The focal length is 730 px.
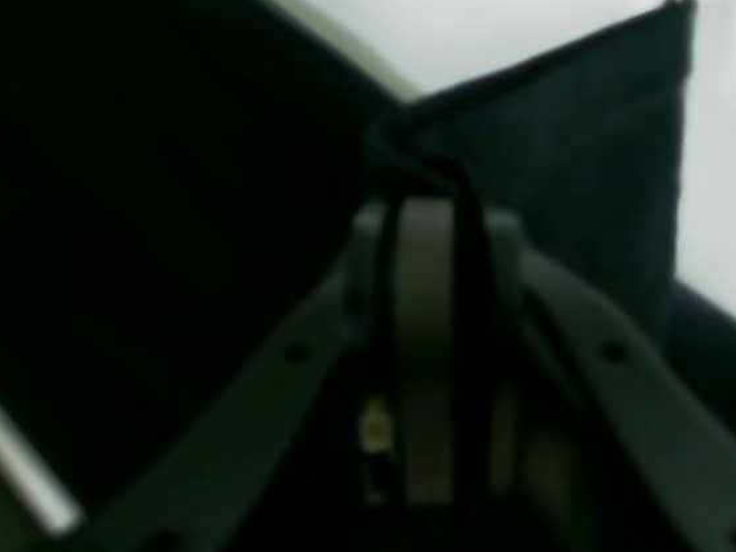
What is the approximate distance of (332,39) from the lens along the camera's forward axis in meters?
0.254

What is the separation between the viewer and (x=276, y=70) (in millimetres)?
254

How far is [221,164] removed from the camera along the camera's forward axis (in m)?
0.255

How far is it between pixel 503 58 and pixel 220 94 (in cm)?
9.9

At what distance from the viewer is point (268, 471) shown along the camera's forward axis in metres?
0.067

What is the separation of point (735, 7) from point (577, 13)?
45mm

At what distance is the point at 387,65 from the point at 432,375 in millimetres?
169

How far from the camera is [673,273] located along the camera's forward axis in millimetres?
187

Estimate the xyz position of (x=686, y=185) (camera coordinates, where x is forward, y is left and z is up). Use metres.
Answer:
(0.192, -0.089, 0.025)

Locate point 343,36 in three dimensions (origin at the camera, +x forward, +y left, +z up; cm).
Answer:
(25.3, 0.7, 8.2)

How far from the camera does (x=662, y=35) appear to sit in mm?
196

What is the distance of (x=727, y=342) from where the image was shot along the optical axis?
0.183 metres

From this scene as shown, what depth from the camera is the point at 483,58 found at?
0.229 metres

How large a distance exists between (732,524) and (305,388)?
0.045 m

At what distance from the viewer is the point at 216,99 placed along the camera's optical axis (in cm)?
25.9

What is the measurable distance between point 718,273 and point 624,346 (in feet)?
0.410

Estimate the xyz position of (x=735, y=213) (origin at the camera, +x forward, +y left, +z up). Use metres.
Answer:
(0.191, -0.102, 0.017)
